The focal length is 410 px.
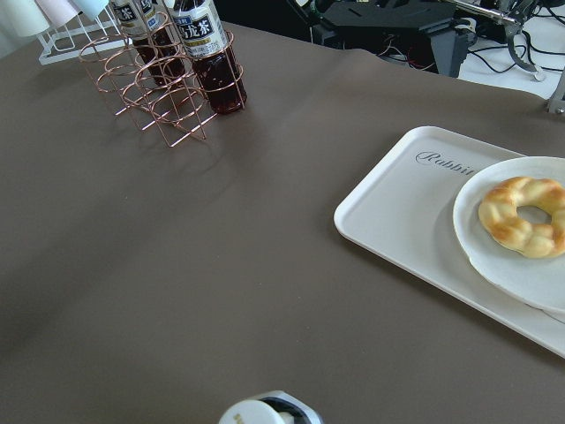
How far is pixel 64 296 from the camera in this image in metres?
0.51

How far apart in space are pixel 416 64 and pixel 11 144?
0.79m

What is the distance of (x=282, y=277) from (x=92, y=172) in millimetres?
389

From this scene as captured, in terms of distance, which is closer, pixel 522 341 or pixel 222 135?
pixel 522 341

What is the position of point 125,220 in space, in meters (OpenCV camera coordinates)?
(-0.222, 0.014, 0.575)

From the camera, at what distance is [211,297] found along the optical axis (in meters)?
0.47

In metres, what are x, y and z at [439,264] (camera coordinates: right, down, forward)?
(0.168, 0.058, 0.441)

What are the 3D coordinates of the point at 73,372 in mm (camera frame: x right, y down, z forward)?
(-226, 174, 439)

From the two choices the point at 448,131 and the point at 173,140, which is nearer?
the point at 448,131

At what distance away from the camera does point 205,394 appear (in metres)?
0.40

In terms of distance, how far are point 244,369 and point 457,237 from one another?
259 millimetres

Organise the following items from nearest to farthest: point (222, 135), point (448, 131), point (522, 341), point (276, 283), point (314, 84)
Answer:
point (522, 341) → point (276, 283) → point (448, 131) → point (222, 135) → point (314, 84)

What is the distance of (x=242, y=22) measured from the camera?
96.2cm

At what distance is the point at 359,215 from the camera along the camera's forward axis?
0.50m

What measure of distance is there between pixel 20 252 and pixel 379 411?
1.686ft

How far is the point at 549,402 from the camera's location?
1.121 feet

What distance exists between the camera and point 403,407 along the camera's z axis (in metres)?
0.36

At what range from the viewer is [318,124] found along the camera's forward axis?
25.03 inches

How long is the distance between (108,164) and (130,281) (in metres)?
0.25

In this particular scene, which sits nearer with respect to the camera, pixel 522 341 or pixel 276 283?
pixel 522 341

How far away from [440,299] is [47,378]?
0.43 meters

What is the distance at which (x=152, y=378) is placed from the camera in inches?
16.48

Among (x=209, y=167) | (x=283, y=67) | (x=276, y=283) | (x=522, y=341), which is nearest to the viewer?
(x=522, y=341)
